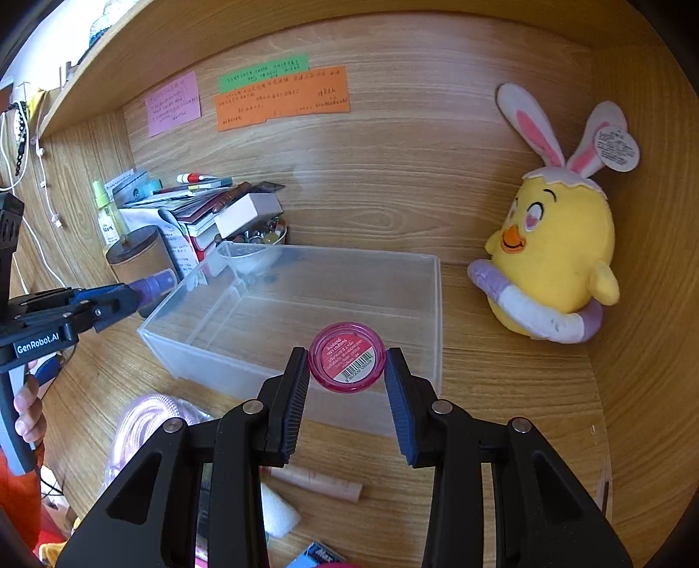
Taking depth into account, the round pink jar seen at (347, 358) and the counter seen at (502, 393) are 7.1 in apart.
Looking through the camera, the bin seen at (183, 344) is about 7.2 in away.
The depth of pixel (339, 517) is 5.6 in.
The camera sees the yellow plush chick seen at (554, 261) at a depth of 6.9 in.
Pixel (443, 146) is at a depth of 10.9 in.
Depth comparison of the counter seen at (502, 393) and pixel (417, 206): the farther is pixel (417, 206).
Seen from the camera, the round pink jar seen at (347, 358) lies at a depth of 4.7 in.
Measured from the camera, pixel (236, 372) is 7.0 in away.
